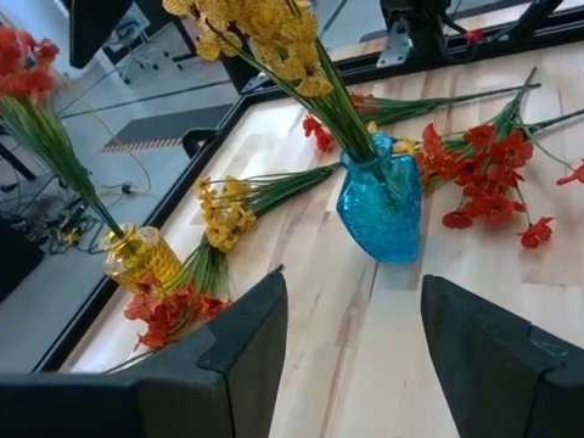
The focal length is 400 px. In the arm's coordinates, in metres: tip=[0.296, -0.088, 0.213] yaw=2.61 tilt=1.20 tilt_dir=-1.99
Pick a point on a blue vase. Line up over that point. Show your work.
Blue vase: pixel (380, 200)
Spot straight below the gripper: below the picture
Gap right in the picture ≈ 0.003 m
Gap up in the picture ≈ 0.200 m
Picture right, in the arm's axes = (cos(yaw), sin(yaw)) = (cos(2.61), sin(2.61)) = (-0.862, 0.507)
Picture up, in the arm's axes = (-sin(yaw), cos(yaw)) = (-0.507, -0.862)
Move = gap right * picture right + gap up * picture up = 0.003 * (-0.862, 0.507) + 0.200 * (-0.507, -0.862) = (-0.104, -0.171) m
Goal = tip + move = (0.296, -0.088) + (-0.104, -0.171) = (0.192, -0.259) m
Length of the move = sqrt((-0.104)^2 + (-0.171)^2) = 0.200 m
Already lined up (within 0.02 m)? 0.200 >= 0.02, so no
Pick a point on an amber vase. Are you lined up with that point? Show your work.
Amber vase: pixel (141, 260)
Spot straight below the gripper: below the picture
Gap right in the picture ≈ -0.272 m
Gap up in the picture ≈ 0.232 m
Picture right, in the arm's axes = (cos(yaw), sin(yaw)) = (cos(2.61), sin(2.61)) = (-0.862, 0.507)
Picture up, in the arm's axes = (-sin(yaw), cos(yaw)) = (-0.507, -0.862)
Move = gap right * picture right + gap up * picture up = -0.272 * (-0.862, 0.507) + 0.232 * (-0.507, -0.862) = (0.117, -0.338) m
Goal = tip + move = (0.296, -0.088) + (0.117, -0.338) = (0.413, -0.426) m
Length of the move = sqrt(0.117^2 + (-0.338)^2) = 0.358 m
Lined up (within 0.02 m)? 0.358 >= 0.02, so no
